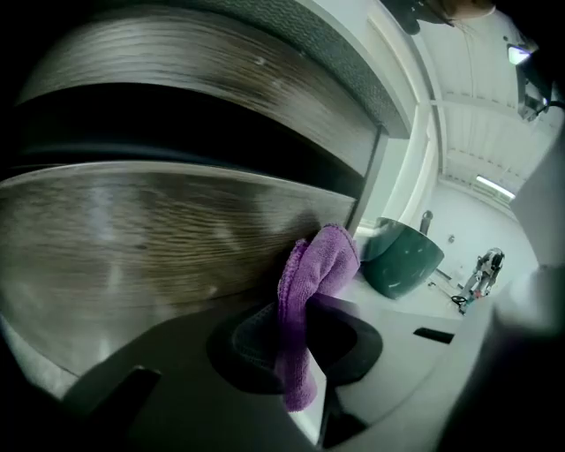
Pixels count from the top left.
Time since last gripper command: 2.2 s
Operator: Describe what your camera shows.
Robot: A gripper holds a purple cloth in front of wood-grain panels, with a dark green container and a bright white room off to the right.
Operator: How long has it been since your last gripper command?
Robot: It has been 2.2 seconds since my last gripper command.
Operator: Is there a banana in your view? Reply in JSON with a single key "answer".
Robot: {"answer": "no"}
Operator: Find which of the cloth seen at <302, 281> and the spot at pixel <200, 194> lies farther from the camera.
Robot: The cloth seen at <302, 281>
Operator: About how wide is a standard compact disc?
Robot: A standard compact disc is about 12 centimetres across.
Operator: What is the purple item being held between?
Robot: The gripper's fingers
